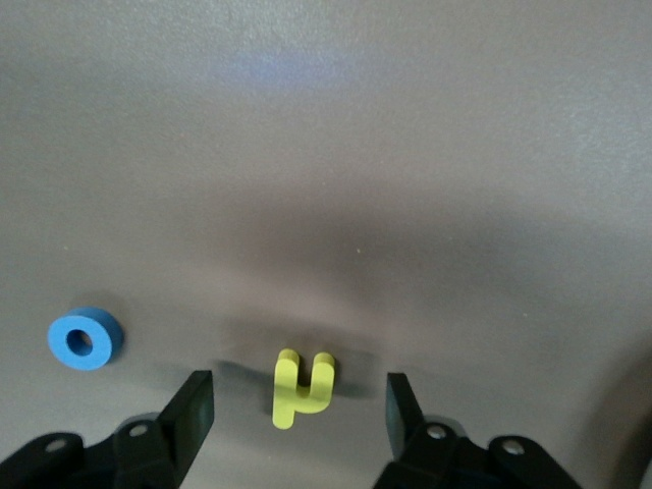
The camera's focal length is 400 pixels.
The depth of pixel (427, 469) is 0.09 m.
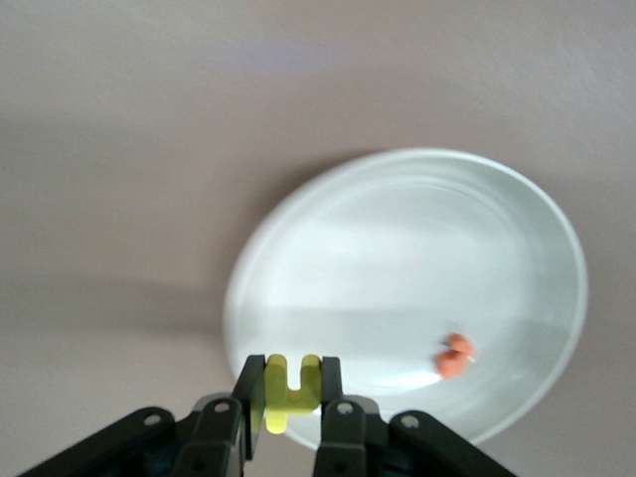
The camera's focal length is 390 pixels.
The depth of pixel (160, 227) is 0.21 m.
